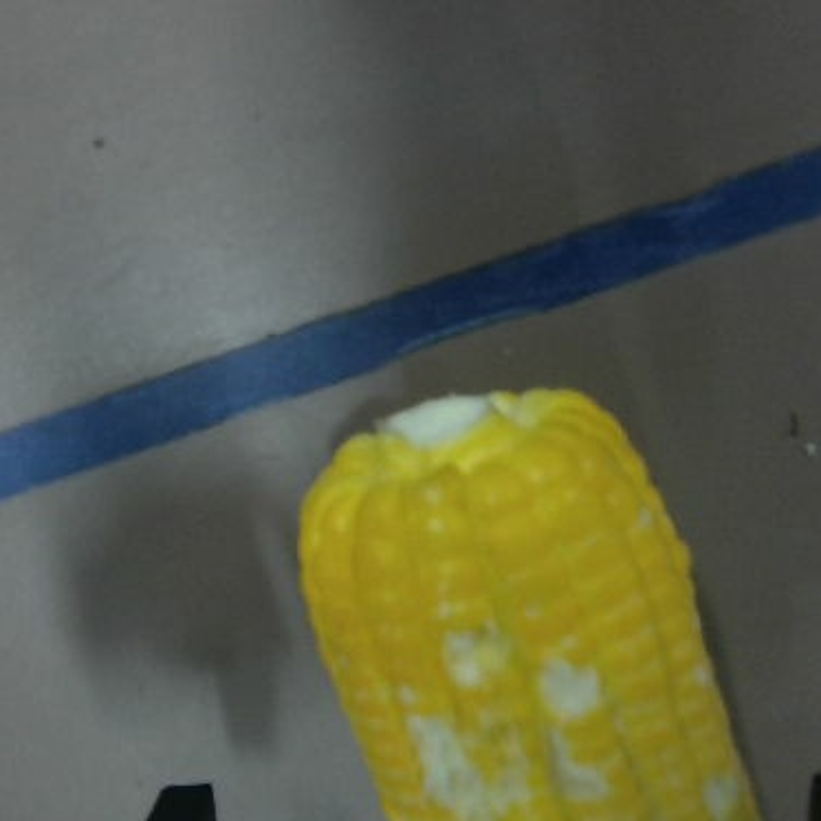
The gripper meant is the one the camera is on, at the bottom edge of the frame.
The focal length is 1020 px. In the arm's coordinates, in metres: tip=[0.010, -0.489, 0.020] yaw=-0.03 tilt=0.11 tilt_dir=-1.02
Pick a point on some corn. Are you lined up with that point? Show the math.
Corn: pixel (500, 593)
Spot straight below the gripper: (505, 810)
Gap right in the image ≈ -0.005 m
Gap up in the image ≈ 0.049 m
Image right, in the arm's axes = (cos(yaw), sin(yaw)) = (cos(-0.03), sin(-0.03)) = (1.000, -0.030)
Image up, in the arm's axes = (-sin(yaw), cos(yaw)) = (0.030, 1.000)
Move = gap right × image right + gap up × image up = -0.005 × (1.000, -0.030) + 0.049 × (0.030, 1.000) = (-0.004, 0.049) m
Target = tip + move = (0.010, -0.489) + (-0.004, 0.049) = (0.006, -0.440) m
Length of the move = √((-0.004)² + 0.049²) = 0.049 m
Lined up (within 0.02 m)? 0.049 ≥ 0.02, so no
